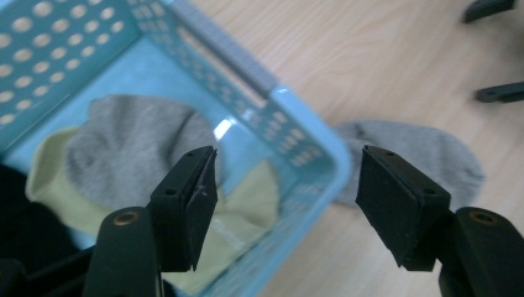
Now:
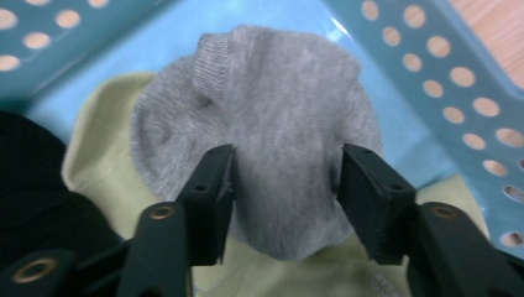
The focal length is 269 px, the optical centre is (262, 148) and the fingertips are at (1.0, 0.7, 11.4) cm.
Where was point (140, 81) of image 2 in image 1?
[71, 132]
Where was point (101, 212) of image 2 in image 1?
[54, 212]
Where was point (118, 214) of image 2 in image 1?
[65, 213]
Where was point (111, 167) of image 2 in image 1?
[59, 185]
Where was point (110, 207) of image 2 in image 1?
[60, 209]
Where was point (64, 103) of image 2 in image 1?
[25, 152]
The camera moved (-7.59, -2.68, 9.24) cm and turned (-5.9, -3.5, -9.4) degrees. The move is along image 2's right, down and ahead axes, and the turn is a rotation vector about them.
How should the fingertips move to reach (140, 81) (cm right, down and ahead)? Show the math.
Match in image 1: (71, 132)
Lens distortion: small
Corrected for the turn = (71, 132) rotated by (5.9, 3.5, 9.4) degrees = (99, 76)
Disparity in x = 99 - 140 = -41 px
Pixels from centre = 99 - 262 = -163 px
Depth = (focal length * move right - pixels from centre * move ahead) / disparity = (269 * (-7.59) - (-163) * 9.24) / (-41) = (-2041.71 - (-1506.12)) / (-41) = -535.59 / (-41) = 13.1 cm
Right of the camera = (x - centre x) * depth / focal length = (140 - 262) * 13.1 / 269 = -5.9 cm
Down from the camera = (y - centre y) * depth / focal length = (81 - 148) * 13.1 / 269 = -3.3 cm
Offset = (right, down, depth) - fingertips = (-5.9, -3.3, 13.1) - (1.0, 0.7, 11.4) = (-6.9, -4.0, 1.7) cm
Between the fingers? no
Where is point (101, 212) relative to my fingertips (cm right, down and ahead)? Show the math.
Match in image 1: (54, 212)
Lens distortion: small
Corrected for the turn = (54, 212) rotated by (5.9, 3.5, 9.4) degrees = (76, 150)
Disparity in y = 150 - 212 = -62 px
Pixels from centre = 150 - 148 = 2 px
Depth = (focal length * move down - pixels from centre * move ahead) / disparity = (269 * (-2.68) - 2 * 9.24) / (-62) = (-720.92 - 18.48) / (-62) = -739.4 / (-62) = 11.9 cm
Right of the camera = (x - centre x) * depth / focal length = (101 - 262) * 11.9 / 269 = -7.1 cm
Down from the camera = (y - centre y) * depth / focal length = (212 - 148) * 11.9 / 269 = 2.8 cm
Offset = (right, down, depth) - fingertips = (-7.1, 2.8, 11.9) - (1.0, 0.7, 11.4) = (-8.1, 2.1, 0.5) cm
Between the fingers? no
